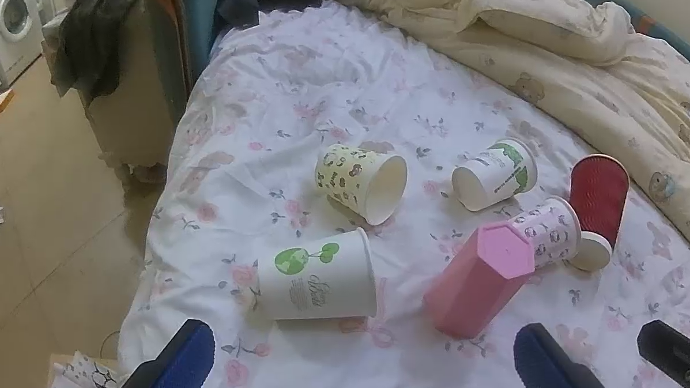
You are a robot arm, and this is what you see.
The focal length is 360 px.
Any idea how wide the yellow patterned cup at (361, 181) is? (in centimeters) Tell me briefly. 5.9 centimeters
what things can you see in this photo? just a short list several cups, a pink hexagonal object, floral bedding, a cream quilt, a washing machine, dark gripper parts
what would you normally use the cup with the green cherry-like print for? holding drinks
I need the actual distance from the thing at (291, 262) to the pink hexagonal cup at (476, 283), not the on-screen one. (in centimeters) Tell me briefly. roughly 13.2 centimeters
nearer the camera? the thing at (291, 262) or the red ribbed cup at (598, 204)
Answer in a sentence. It's the thing at (291, 262).
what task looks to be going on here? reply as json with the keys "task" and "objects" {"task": "picking up or gathering scattered cups", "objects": "cups"}
